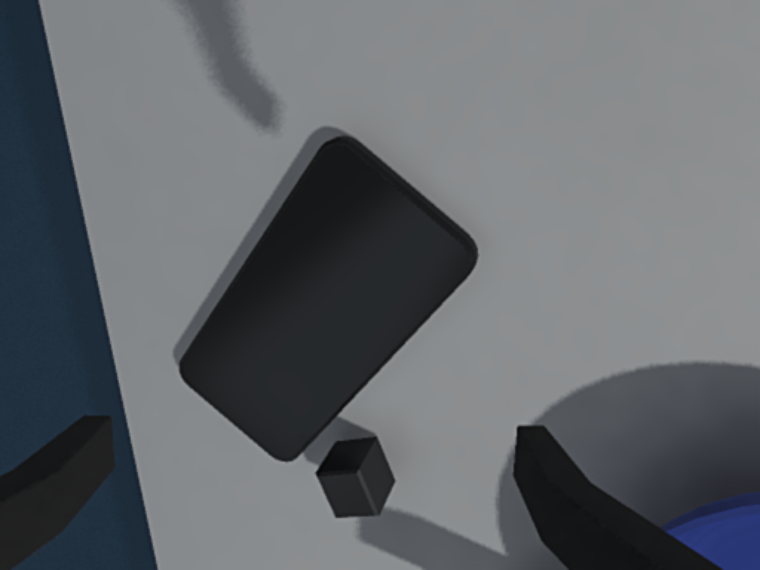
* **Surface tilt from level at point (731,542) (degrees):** 3 deg
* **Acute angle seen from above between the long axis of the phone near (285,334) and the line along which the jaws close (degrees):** 56 deg
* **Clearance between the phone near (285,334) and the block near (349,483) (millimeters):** 8 mm
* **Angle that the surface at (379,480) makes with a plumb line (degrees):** 0 deg
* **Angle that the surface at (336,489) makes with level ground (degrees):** 0 deg
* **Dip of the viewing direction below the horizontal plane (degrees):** 60 deg
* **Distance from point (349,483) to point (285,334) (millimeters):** 66 mm
